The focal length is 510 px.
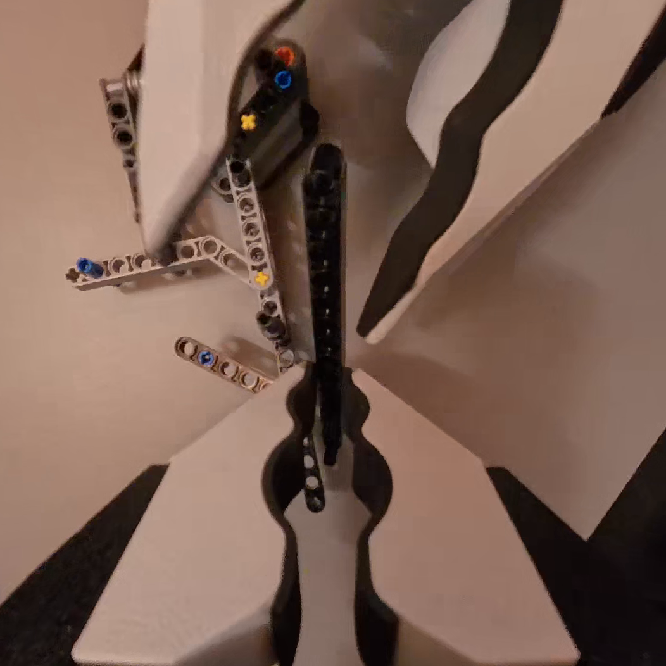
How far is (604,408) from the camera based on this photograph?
0.719 ft

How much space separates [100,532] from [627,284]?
21.8 cm

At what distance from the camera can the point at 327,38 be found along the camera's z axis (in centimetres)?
21.2

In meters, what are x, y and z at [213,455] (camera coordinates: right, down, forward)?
(-0.023, 0.025, 0.096)

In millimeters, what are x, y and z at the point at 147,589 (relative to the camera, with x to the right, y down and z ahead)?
(-27, 37, 67)

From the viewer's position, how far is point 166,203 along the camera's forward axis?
0.099 metres

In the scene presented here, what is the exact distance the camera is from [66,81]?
209mm

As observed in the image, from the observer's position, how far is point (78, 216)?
21.0cm

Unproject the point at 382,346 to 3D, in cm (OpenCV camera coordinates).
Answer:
(2.0, 0.9, 21.5)

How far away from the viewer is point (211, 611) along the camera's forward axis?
64 mm

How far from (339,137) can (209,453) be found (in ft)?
0.501

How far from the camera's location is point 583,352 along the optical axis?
0.716 ft

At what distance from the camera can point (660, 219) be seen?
218 millimetres

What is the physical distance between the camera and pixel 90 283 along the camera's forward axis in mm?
185
